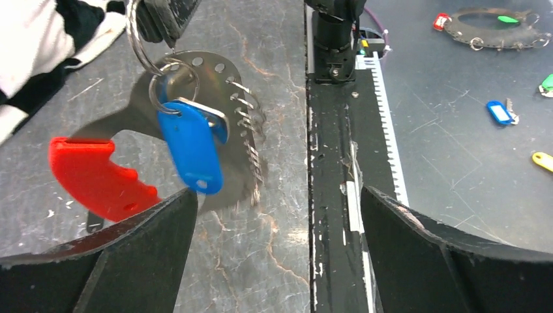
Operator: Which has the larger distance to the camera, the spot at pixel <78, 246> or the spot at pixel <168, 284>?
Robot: The spot at pixel <168, 284>.
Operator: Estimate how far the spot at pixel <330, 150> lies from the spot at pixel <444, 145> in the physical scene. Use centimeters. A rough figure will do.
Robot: 17 centimetres.
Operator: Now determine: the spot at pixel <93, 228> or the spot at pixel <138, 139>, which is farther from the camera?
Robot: The spot at pixel <138, 139>.
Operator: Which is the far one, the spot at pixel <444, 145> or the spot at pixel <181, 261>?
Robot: The spot at pixel <444, 145>.
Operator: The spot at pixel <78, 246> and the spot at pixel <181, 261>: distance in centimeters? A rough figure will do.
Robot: 6 centimetres.
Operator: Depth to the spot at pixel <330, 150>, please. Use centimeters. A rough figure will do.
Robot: 42 centimetres.
